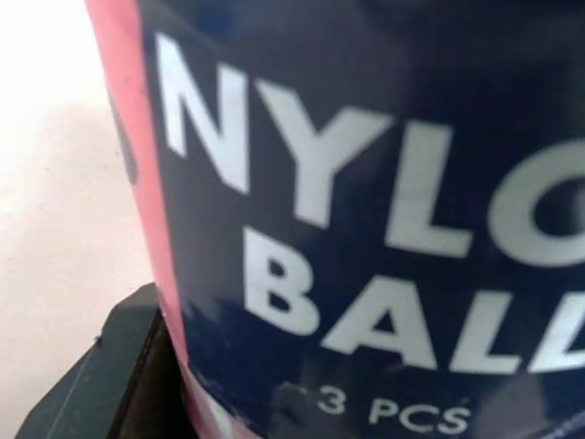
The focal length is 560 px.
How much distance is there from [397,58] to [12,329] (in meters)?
0.114

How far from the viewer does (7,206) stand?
0.151 meters

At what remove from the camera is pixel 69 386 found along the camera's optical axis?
6.4 cm

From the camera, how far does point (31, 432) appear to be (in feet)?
0.200

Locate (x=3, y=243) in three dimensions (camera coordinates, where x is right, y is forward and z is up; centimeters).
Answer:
(-7.2, 14.1, -0.6)

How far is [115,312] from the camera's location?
0.073 meters

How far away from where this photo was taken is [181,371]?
0.069m

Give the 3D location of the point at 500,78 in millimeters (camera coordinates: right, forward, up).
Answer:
(14, 37, 10)

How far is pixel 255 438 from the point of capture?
0.059m

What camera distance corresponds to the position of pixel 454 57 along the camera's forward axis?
3.7cm

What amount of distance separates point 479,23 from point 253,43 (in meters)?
0.016

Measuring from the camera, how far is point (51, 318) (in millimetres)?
124

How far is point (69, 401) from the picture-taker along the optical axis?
0.206 ft

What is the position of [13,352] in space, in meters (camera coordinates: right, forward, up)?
(-0.058, 0.118, -0.028)
